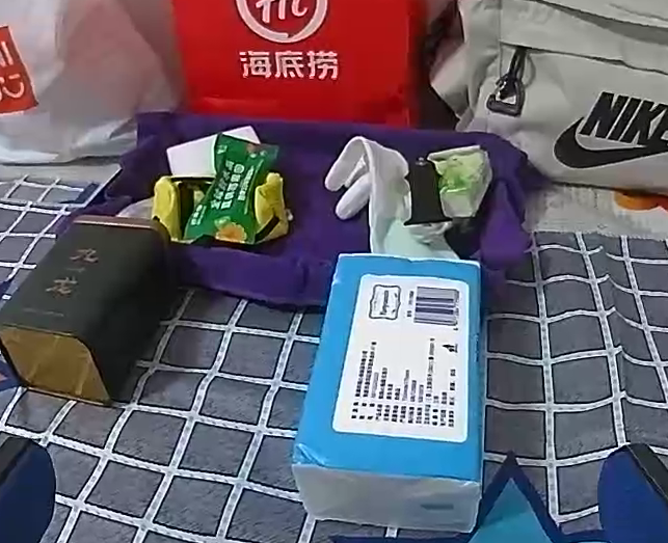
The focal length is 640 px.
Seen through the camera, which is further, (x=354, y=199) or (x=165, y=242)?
(x=354, y=199)

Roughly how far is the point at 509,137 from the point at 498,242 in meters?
0.15

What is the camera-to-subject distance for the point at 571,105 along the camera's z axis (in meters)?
0.51

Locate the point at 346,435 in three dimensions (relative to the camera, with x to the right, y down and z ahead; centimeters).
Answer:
(0.6, 7.7, 29.3)

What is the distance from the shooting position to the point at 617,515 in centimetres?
10.3

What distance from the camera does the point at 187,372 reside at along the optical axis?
403mm

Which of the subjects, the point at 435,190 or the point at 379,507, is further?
the point at 435,190

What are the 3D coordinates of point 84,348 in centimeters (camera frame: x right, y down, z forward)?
(-14.4, 4.5, 34.8)

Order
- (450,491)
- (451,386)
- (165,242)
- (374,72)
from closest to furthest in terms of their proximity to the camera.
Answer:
(450,491)
(451,386)
(165,242)
(374,72)

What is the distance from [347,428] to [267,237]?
0.23 m

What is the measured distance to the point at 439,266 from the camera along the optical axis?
1.253 feet

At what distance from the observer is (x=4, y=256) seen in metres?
0.51

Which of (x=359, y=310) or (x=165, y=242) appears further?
(x=165, y=242)

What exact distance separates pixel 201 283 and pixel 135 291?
0.07 m

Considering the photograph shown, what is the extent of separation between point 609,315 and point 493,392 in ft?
0.34

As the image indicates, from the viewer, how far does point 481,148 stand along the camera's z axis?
0.50 m

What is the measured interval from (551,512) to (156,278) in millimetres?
289

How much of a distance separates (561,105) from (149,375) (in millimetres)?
397

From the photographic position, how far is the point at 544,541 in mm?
294

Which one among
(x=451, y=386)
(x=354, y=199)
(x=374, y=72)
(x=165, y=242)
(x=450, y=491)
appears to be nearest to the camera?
(x=450, y=491)

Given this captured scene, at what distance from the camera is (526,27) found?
0.51m

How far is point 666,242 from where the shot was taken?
48.2 cm

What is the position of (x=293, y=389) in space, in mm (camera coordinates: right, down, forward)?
(-25, 73, 389)
